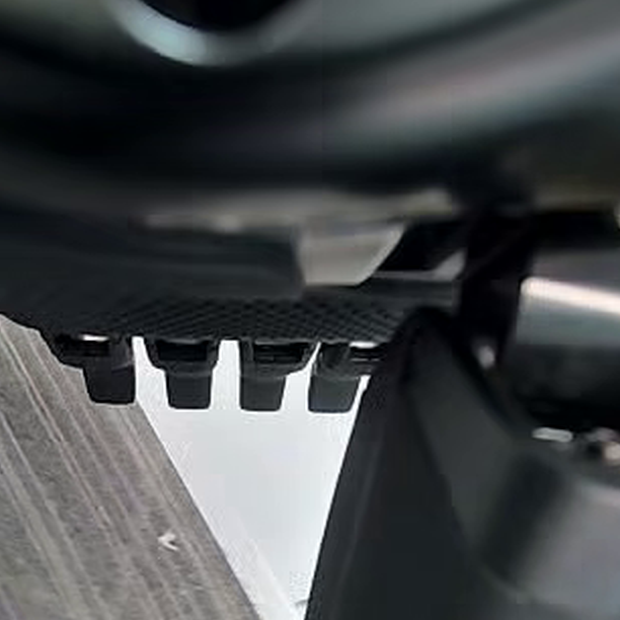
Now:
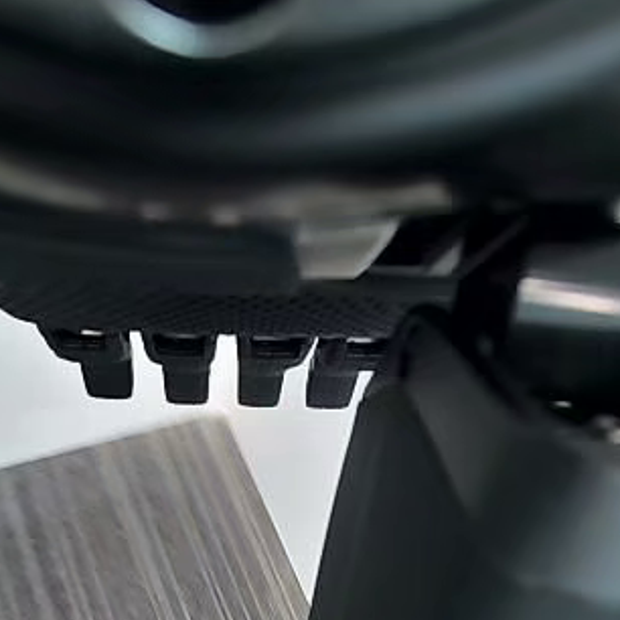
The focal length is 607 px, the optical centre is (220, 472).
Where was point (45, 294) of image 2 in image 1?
on the gripper
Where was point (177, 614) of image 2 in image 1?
[41, 511]
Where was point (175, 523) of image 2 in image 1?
[29, 416]
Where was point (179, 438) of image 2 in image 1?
hidden
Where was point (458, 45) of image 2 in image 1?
on the gripper
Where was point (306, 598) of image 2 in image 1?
[183, 478]
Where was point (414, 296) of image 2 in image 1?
on the gripper
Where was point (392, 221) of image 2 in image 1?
on the gripper
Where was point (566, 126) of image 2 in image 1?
on the gripper
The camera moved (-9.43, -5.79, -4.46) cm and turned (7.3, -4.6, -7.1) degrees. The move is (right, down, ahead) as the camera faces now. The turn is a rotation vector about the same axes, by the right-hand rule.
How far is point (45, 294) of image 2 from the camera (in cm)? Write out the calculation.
Match in image 1: it moves with the camera, so can't triangulate
Depth by eye ≈ 7.1 cm
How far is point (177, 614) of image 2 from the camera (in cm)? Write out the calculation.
Match in image 1: (41, 511)
Lens distortion: small
With the camera's turn undone = (41, 511) rotated by (-7.3, 4.6, 7.1) degrees = (83, 568)
Shift in x = 83 − 177 = -94 px
Pixels from centre = 83 − 220 = -137 px
Depth = (focal length × move right − pixels from centre × move ahead) ÷ shift = (607 × (-9.43) − (-137) × (-4.46)) ÷ (-94) = (-5724.01 − 611.02) ÷ (-94) = -6335.03 ÷ (-94) = 67.4 cm
